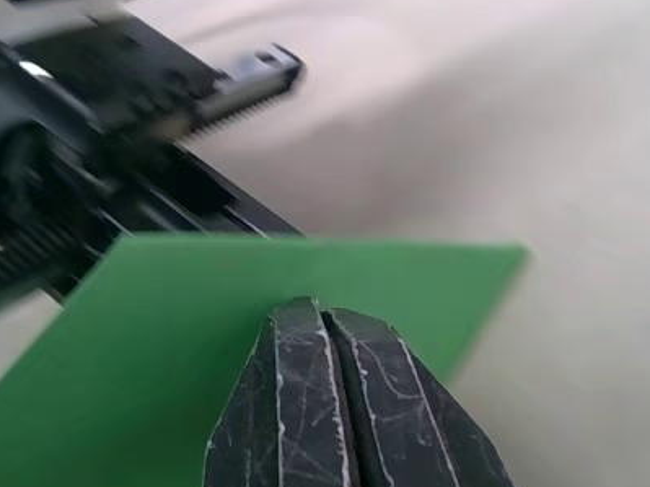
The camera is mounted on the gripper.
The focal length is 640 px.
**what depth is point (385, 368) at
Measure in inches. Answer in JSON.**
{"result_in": 2.9}

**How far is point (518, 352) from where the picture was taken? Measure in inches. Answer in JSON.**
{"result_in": 5.1}

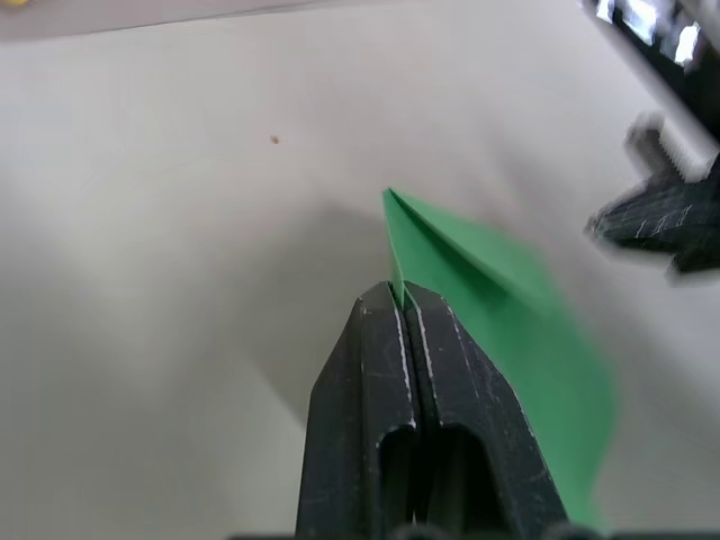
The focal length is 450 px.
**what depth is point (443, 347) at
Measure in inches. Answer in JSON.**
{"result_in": 2.7}

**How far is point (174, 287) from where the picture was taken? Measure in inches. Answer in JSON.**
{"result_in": 5.1}

